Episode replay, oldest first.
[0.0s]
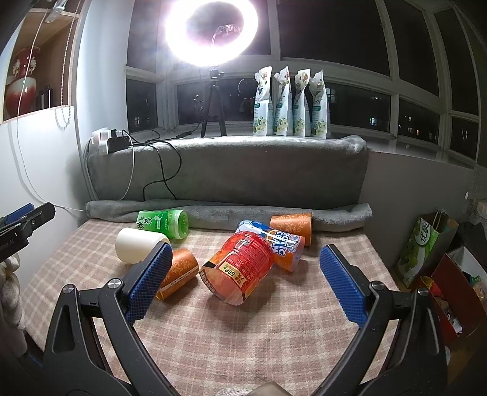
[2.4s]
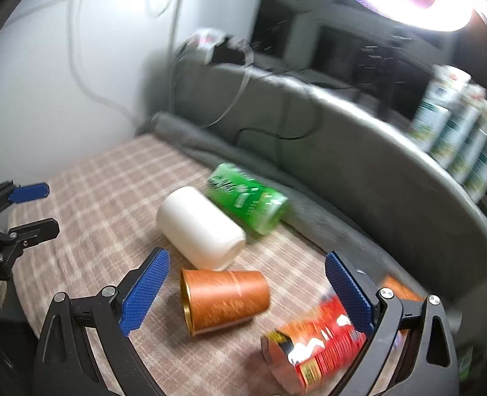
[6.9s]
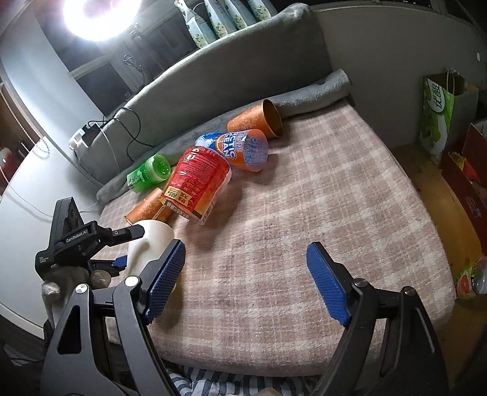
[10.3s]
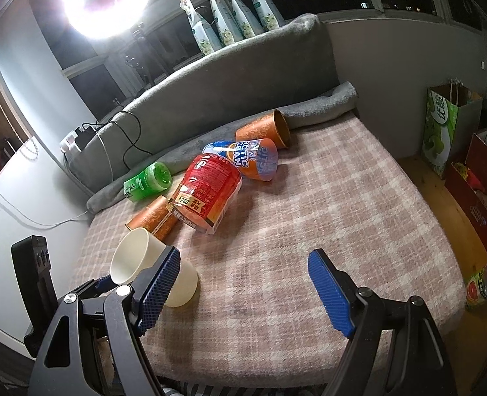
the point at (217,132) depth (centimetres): 39.8
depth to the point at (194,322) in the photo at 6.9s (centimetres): 19.4
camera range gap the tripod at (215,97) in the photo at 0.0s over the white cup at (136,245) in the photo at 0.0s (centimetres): 16.9
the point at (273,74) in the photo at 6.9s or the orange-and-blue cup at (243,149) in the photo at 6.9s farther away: point at (273,74) in the photo at 6.9s
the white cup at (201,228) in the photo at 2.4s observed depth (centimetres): 20.4
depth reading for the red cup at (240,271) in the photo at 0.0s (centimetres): 22.7
